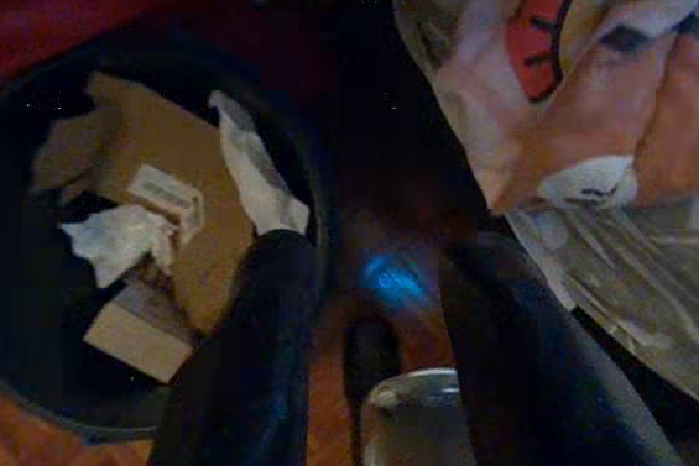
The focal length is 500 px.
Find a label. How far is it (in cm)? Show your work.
Location: (154, 186)
Edges: (140, 167), (201, 228)
Size in pixels = sqrt((201 - 140)**2 + (228 - 167)**2) = 86 px
True size ~ 6.9 cm
Depth = focal length * true size / size in pixels = 500 * 6.9 / 86 = 40.1 cm
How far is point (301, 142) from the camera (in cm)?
34.9
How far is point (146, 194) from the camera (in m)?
0.40
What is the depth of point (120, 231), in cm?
40.5
